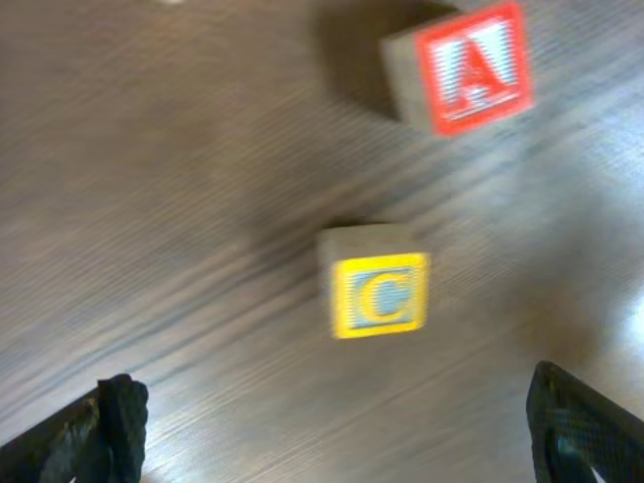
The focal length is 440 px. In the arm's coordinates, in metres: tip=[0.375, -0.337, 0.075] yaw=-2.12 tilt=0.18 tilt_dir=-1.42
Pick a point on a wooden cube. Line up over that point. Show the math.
Wooden cube: pixel (373, 260)
Going straight down, the gripper lands at: (292, 261)
Gap right in the picture ≈ 0.024 m
Gap up in the picture ≈ 0.010 m
Picture right, in the arm's axes = (cos(yaw), sin(yaw)) = (cos(-2.12), sin(-2.12)) = (-0.522, -0.853)
Picture up, in the arm's axes = (-sin(yaw), cos(yaw)) = (0.853, -0.522)
Move = gap right × picture right + gap up × picture up = 0.024 × (-0.522, -0.853) + 0.010 × (0.853, -0.522) = (-0.004, -0.026) m
Goal = tip + move = (0.375, -0.337) + (-0.004, -0.026) = (0.371, -0.363) m
Distance to move = √((-0.004)² + (-0.026)²) = 0.026 m
Lined up to begin with (within 0.02 m)? 0.026 ≥ 0.02, so no
